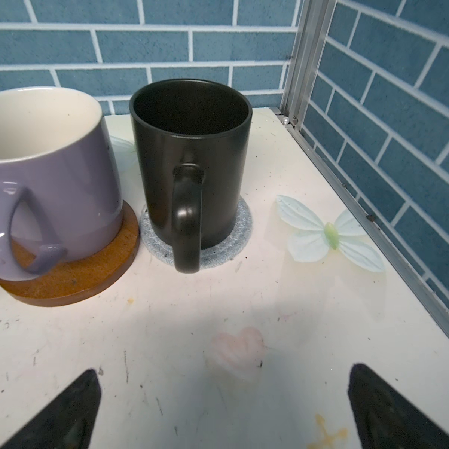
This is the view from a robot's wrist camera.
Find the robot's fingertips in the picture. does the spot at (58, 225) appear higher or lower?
Higher

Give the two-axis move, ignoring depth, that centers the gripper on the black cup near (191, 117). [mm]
left by 25, up by 74

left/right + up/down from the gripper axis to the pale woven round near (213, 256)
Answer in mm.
left by 5, down by 25

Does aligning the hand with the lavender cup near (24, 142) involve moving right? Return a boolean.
False

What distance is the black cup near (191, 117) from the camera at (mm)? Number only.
210

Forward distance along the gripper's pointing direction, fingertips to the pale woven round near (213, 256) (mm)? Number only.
122

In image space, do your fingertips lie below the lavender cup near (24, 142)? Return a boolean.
True

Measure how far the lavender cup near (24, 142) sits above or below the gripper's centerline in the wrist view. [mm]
up by 61

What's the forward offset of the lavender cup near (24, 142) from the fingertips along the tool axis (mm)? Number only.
130

